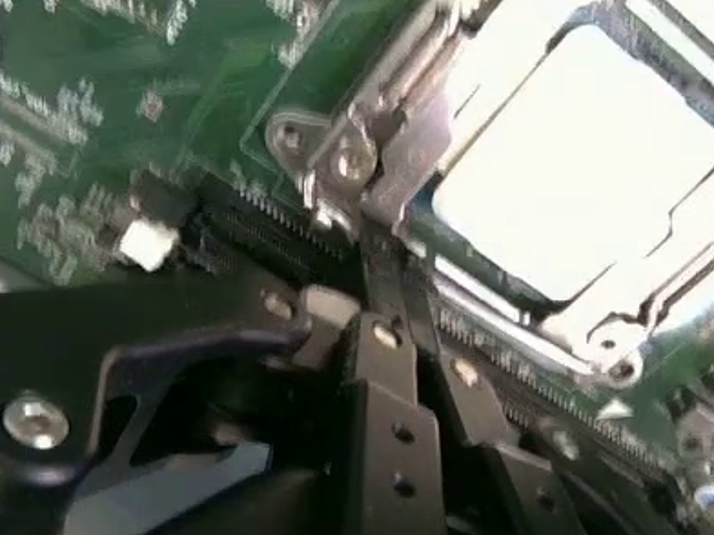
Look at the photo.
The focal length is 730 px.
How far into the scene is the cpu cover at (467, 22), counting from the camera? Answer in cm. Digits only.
13.0
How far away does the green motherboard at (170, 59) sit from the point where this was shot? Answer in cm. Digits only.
14.0
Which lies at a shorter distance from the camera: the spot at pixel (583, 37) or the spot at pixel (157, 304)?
spot at pixel (157, 304)
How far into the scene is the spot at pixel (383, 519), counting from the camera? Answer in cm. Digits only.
7.4
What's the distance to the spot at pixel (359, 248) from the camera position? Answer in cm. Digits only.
14.9
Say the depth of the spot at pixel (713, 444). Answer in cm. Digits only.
18.1
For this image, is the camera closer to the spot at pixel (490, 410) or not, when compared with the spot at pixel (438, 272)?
yes
